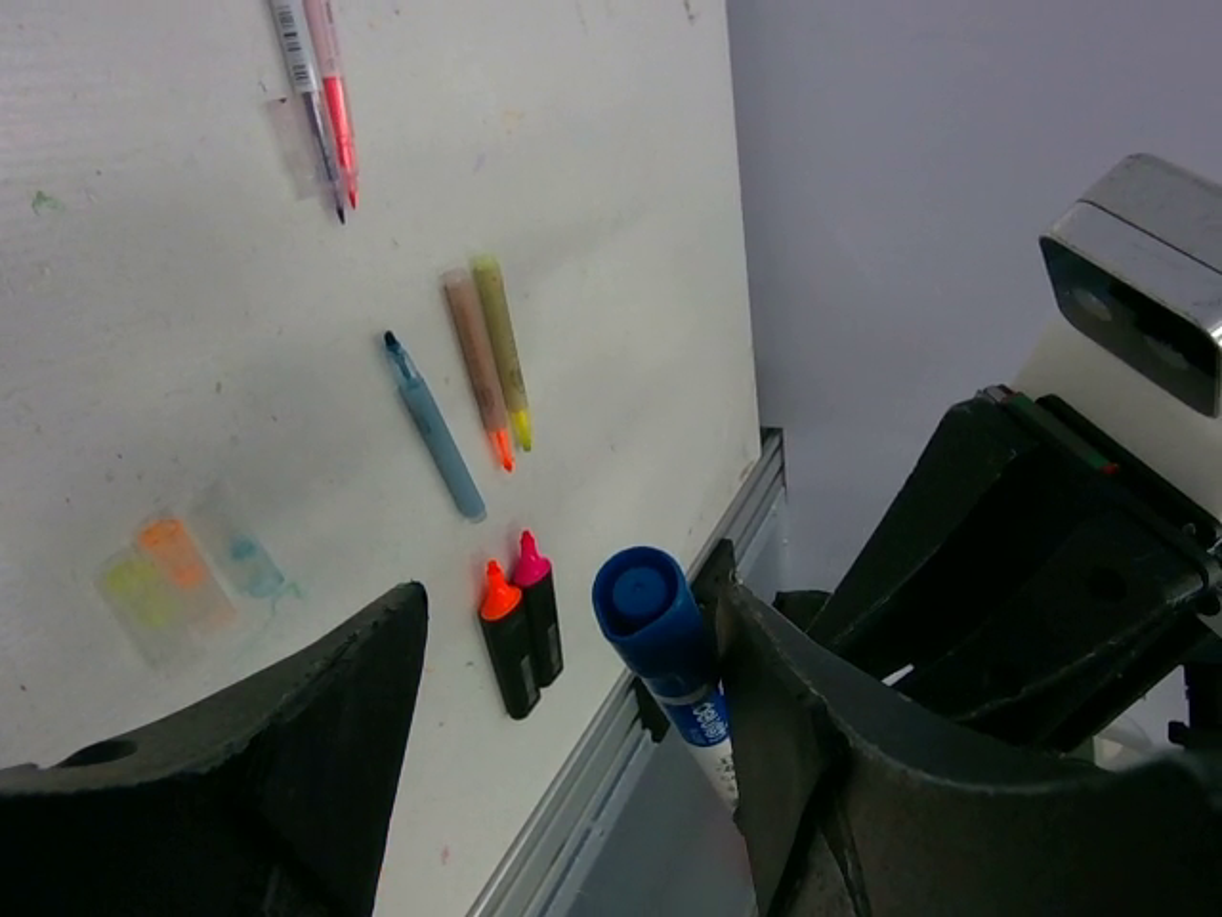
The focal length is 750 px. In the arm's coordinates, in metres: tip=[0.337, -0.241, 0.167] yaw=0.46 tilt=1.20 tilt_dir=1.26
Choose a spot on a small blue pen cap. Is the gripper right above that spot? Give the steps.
Small blue pen cap: pixel (646, 610)
Spot straight below the gripper: (131, 513)
Gap right in the picture ~ -0.013 m (measured parallel to the ground, though from here the point appears right of the landing spot)
Gap up in the picture ~ 0.002 m
Picture right, in the arm's axes = (cos(yaw), sin(yaw)) = (cos(0.46), sin(0.46)) = (0.896, 0.444)
Picture up, in the arm's axes = (-sin(yaw), cos(yaw)) = (-0.444, 0.896)
Move = gap right * picture right + gap up * picture up = -0.013 * (0.896, 0.444) + 0.002 * (-0.444, 0.896) = (-0.013, -0.004) m
New position = tip + move = (0.337, -0.241) + (-0.013, -0.004) = (0.324, -0.245) m
Distance to move = sqrt((-0.013)**2 + (-0.004)**2) = 0.014 m
Lined up (within 0.02 m)? 0.014 < 0.02, so yes
